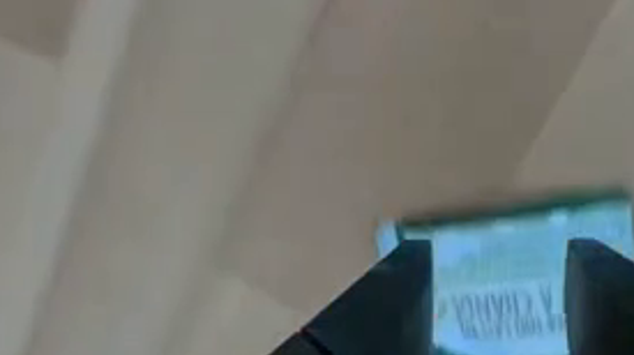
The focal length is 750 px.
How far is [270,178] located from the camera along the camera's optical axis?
15.2 centimetres

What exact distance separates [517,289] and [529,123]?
0.033 meters

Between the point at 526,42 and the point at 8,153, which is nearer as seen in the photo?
the point at 526,42

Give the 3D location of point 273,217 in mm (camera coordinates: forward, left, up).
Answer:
(154, 8, -8)

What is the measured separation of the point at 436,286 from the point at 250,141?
0.047 m

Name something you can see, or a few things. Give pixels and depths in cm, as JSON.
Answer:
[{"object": "single green-edged packet", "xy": [499, 296], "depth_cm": 14.6}]

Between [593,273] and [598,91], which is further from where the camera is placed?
[598,91]

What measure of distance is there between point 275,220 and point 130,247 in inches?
1.26

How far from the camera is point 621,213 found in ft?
0.452

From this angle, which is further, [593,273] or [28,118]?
[28,118]

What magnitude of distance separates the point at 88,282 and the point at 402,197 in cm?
7.0

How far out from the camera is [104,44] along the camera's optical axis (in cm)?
15.2

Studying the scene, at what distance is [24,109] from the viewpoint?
15.9 centimetres

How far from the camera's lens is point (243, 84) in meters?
0.148

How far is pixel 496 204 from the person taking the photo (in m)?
0.144

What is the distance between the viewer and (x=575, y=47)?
0.134m

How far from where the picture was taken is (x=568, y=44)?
5.28 inches

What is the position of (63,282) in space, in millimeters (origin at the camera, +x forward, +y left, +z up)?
(167, 53, -22)
